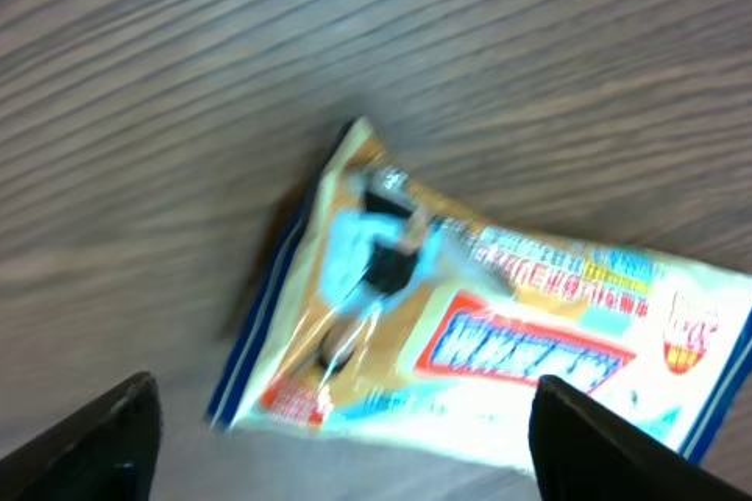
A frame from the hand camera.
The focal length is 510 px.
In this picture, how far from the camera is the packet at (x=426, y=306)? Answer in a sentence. The packet is at a depth of 20.1 cm.
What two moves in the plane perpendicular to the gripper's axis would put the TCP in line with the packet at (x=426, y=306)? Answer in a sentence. Aligning the claw with the packet at (x=426, y=306) in the end effector's frame takes 3.2 cm right and 4.4 cm down.
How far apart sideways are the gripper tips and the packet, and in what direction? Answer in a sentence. The lateral offset of the packet from the gripper fingertips is 3.2 cm right.
